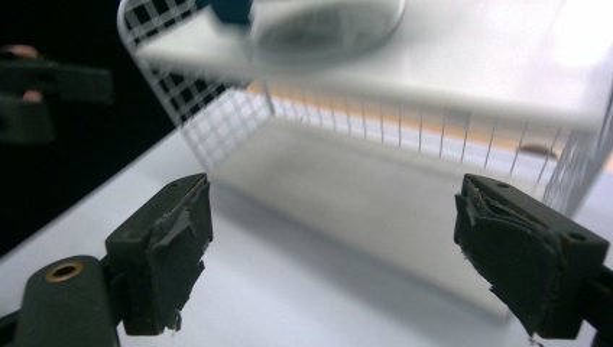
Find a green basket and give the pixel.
green basket not visible
what is distance of the point at (x=80, y=250) to the camera
42.3 cm
Find the distance between the basket at (x=217, y=123) and the camera.
56.2 cm
Compute the depth of the point at (x=380, y=289) in camera coordinates.
29.8 cm
